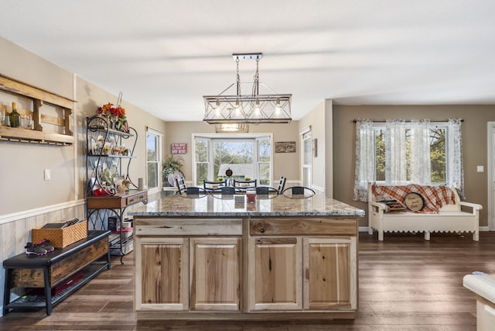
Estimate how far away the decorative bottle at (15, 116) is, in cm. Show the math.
Edges: (13, 101), (15, 127)
Physical size ≈ 22.2 cm
Size in the image = √((15 − 13)² + (127 − 101)²) = 26 px
Focal length ≈ 290 px
Depth = focal length × physical size ÷ size in the image = 290 × 22.2 ÷ 26 = 247.6 cm
